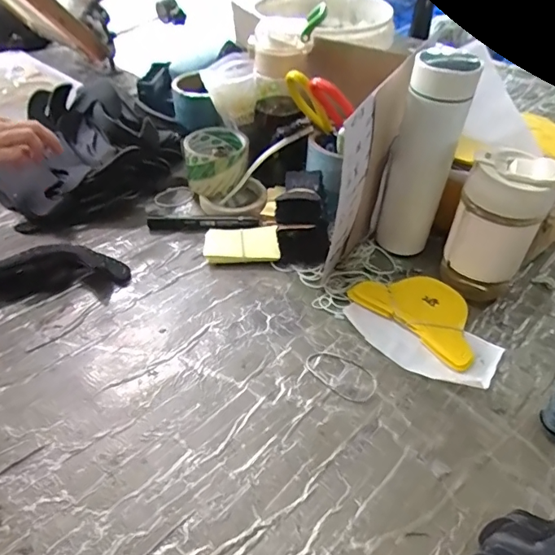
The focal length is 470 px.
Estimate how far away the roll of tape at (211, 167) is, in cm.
67.5
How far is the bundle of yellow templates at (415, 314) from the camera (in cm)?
51.8
